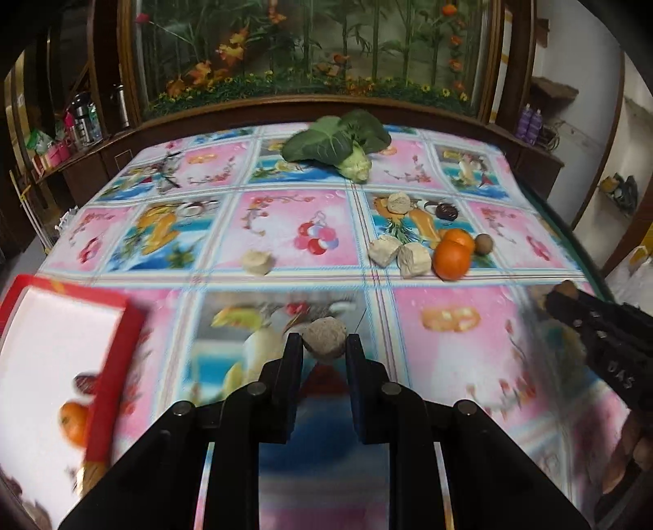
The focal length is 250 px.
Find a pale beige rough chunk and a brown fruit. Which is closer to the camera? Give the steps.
Pale beige rough chunk: pixel (384, 249), depth ≈ 17.9 cm
Brown fruit: pixel (484, 244), depth ≈ 20.0 cm
Comparison: 17.9 < 20.0
Closer to the camera: pale beige rough chunk
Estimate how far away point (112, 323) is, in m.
0.144
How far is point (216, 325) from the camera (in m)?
0.158
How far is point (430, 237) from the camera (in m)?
0.225
